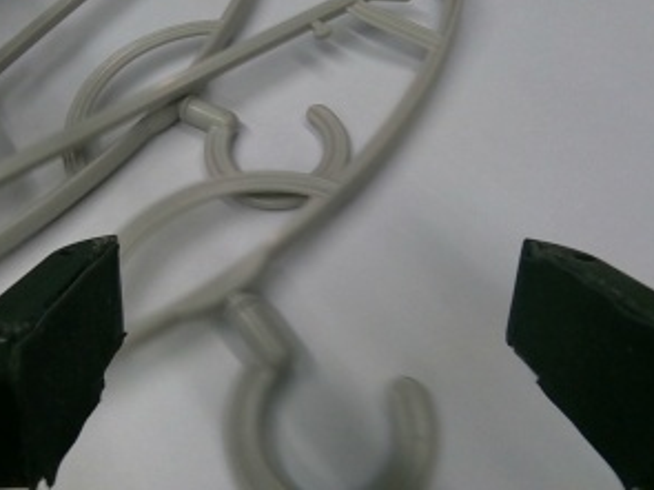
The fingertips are seventy-one millimetres off the work surface.
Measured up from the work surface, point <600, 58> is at zero millimetres.
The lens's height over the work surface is one hundred seventy millimetres.
